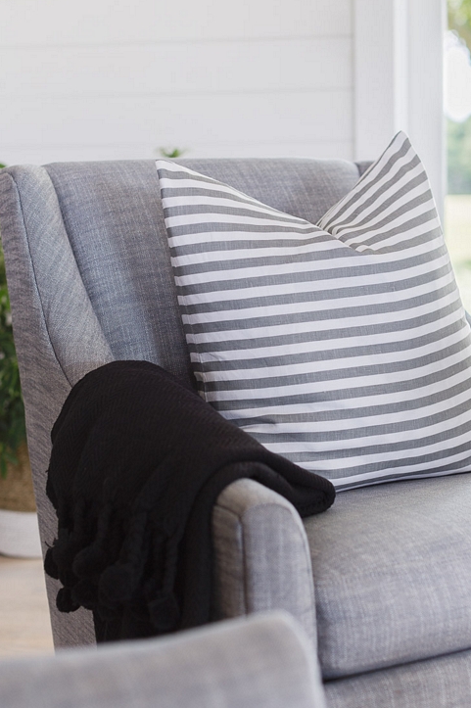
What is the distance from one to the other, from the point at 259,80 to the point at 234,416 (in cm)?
156

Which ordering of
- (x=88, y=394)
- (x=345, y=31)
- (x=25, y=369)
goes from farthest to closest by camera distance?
(x=345, y=31), (x=25, y=369), (x=88, y=394)

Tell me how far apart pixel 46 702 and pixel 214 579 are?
18.3 inches

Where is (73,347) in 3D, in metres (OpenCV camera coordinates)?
(-0.21, -0.01, 1.23)

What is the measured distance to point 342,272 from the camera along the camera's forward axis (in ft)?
4.05

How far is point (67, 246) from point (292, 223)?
1.08 feet

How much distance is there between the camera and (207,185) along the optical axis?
4.25ft

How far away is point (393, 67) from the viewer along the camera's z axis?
2.45 metres

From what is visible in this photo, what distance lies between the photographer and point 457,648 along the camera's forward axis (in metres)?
1.02

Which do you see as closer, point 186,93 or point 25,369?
point 25,369

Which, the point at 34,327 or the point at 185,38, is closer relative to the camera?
the point at 34,327

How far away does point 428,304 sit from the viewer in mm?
1266

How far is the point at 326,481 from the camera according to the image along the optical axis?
108 cm

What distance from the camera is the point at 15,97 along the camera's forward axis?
2618 mm

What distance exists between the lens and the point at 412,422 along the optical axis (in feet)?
3.99

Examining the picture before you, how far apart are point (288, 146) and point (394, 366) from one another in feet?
4.77

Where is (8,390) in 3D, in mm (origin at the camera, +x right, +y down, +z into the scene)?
(-548, 87, 2279)

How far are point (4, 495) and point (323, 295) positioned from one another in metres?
1.44

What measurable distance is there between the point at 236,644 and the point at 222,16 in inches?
89.7

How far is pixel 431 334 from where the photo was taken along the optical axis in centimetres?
126

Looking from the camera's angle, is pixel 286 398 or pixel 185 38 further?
pixel 185 38

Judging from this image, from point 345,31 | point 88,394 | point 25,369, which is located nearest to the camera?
point 88,394

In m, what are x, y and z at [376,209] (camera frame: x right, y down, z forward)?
(0.21, -0.21, 1.36)
